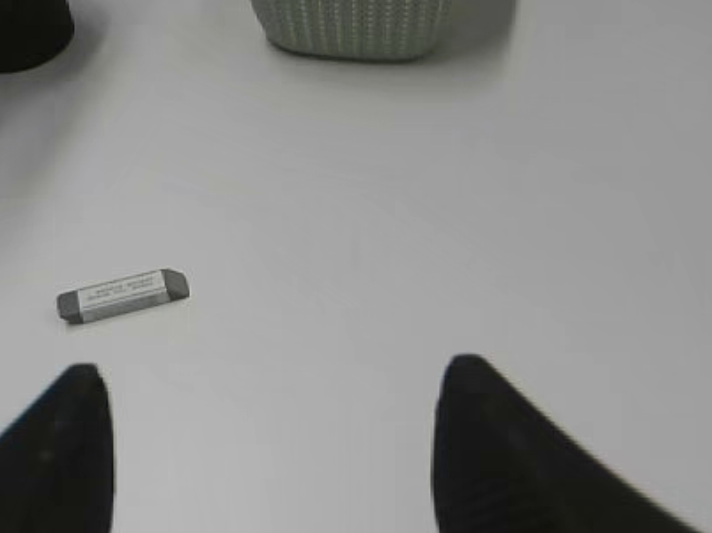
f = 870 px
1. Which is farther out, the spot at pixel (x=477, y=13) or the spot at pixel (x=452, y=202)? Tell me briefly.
The spot at pixel (x=477, y=13) is further.
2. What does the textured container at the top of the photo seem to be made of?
It seems to be made of plastic with a woven-look pattern.
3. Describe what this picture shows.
A small dark-ended bar with a printed pale sleeve lies on a plain pale surface, with the bottom of a textured grey-green container and part of a black object at the top edge, and two dark gripper fingers at the bottom.
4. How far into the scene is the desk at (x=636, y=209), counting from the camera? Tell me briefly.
Approximately 0.470 metres.
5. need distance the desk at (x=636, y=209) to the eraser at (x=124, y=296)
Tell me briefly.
About 0.269 metres apart.
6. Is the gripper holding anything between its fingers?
No, nothing is held.
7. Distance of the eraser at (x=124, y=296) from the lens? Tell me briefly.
Close to 0.424 metres.
